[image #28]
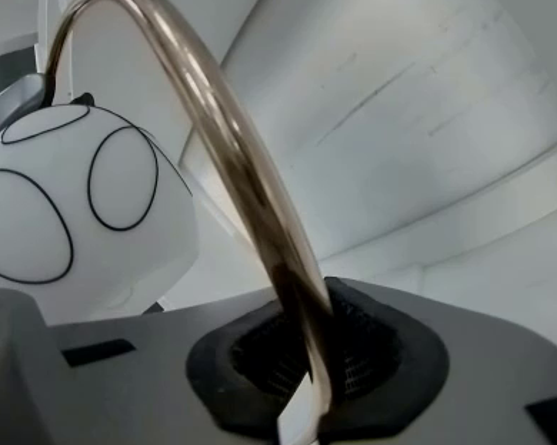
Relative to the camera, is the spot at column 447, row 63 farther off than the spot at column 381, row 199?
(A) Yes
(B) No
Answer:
(B) No
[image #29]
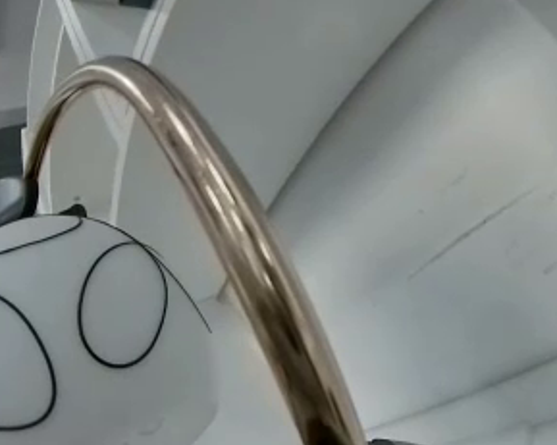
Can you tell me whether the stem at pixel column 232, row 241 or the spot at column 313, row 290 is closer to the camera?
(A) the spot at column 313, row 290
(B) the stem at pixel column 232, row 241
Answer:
(B) the stem at pixel column 232, row 241
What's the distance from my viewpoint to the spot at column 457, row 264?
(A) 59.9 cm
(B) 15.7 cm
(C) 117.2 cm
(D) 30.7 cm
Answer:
(D) 30.7 cm
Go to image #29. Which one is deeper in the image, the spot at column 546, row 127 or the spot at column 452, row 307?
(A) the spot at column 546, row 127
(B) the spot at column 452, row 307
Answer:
(B) the spot at column 452, row 307
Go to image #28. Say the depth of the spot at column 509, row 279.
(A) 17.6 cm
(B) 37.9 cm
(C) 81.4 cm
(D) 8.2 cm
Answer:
(A) 17.6 cm
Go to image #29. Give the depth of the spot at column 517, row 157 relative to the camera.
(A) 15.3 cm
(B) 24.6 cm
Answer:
(B) 24.6 cm
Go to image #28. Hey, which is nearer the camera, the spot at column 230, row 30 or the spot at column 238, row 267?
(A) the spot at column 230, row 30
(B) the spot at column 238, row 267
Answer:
(A) the spot at column 230, row 30
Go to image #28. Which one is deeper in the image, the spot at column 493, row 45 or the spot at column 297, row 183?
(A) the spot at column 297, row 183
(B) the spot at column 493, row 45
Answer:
(A) the spot at column 297, row 183
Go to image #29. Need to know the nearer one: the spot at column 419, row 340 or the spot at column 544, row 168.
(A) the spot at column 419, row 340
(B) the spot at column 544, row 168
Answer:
(B) the spot at column 544, row 168
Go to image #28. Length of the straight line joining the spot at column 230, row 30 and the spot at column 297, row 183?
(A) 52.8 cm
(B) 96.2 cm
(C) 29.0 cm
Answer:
(C) 29.0 cm
